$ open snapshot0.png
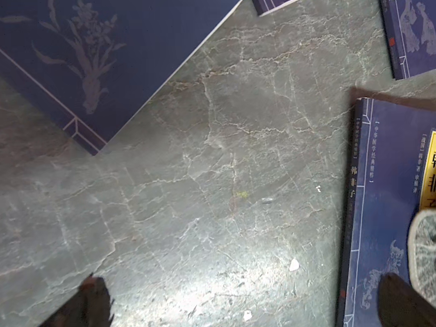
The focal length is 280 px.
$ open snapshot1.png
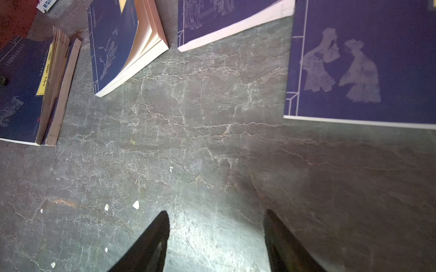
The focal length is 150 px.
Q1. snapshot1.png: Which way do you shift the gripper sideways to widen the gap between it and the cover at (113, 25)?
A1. right

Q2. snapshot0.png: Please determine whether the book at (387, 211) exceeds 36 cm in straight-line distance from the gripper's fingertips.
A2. Nope

